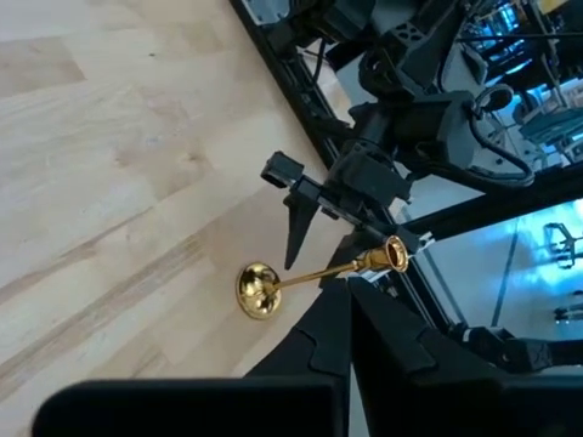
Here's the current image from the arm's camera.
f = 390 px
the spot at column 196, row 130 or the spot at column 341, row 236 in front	The spot at column 196, row 130.
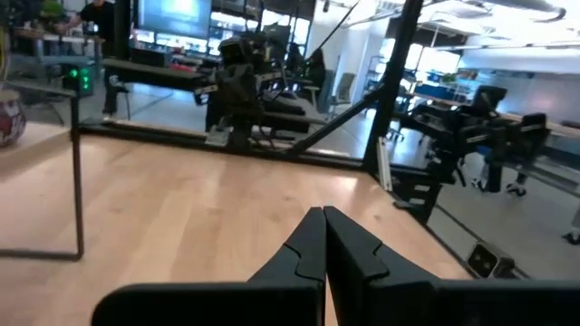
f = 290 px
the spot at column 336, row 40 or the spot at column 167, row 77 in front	The spot at column 167, row 77.
